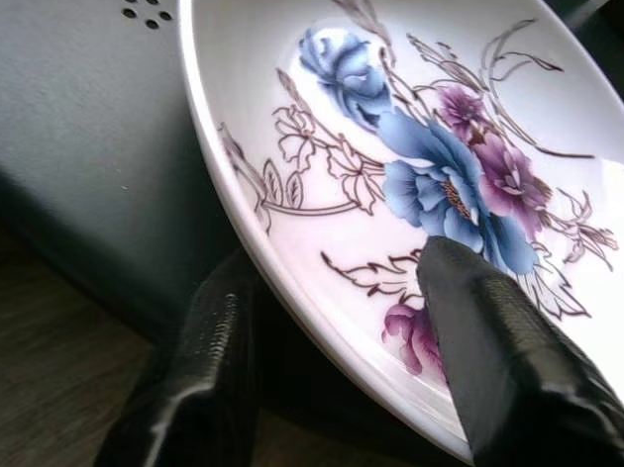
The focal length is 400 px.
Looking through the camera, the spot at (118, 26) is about 0.118 m away.
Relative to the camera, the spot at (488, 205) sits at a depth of 0.166 m.
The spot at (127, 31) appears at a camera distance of 0.118 m.
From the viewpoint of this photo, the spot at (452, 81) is 0.175 m away.
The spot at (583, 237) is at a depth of 0.180 m.
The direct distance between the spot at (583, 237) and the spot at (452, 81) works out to 0.092 m.
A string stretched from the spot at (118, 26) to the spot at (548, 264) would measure 0.182 m.
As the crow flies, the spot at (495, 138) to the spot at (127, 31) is 0.154 m.
